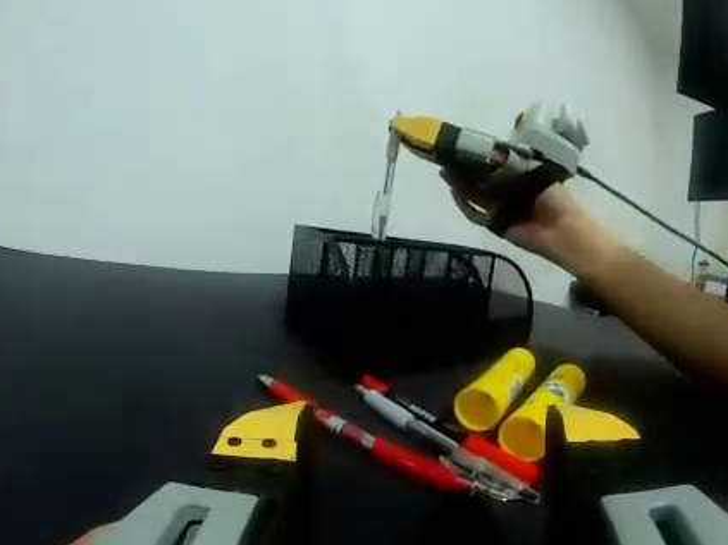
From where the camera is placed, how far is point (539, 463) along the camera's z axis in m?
0.155

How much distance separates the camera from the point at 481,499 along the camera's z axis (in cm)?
13.2

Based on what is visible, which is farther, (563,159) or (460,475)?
(563,159)

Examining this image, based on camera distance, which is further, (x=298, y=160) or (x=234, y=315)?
(x=298, y=160)

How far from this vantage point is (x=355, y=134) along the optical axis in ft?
2.158

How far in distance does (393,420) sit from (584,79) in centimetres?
137.1

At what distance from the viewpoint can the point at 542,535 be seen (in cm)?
10.4

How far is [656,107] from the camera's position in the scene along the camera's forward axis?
1.369 meters

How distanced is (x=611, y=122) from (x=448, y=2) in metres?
0.938

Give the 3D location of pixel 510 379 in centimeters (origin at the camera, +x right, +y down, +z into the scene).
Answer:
(9.4, 7.2, 22.0)

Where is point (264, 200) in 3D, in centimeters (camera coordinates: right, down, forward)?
(-17.2, -11.8, 59.4)

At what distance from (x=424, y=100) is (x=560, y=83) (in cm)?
60.6

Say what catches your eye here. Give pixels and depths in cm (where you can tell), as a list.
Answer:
- black table [64, 367]
- white wall [219, 57]: 49.1 cm
- pen [384, 191]
- holder [408, 294]

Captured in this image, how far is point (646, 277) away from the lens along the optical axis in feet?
0.808

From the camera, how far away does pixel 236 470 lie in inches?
2.99

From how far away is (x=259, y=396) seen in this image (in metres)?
0.209

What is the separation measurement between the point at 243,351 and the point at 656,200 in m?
2.095
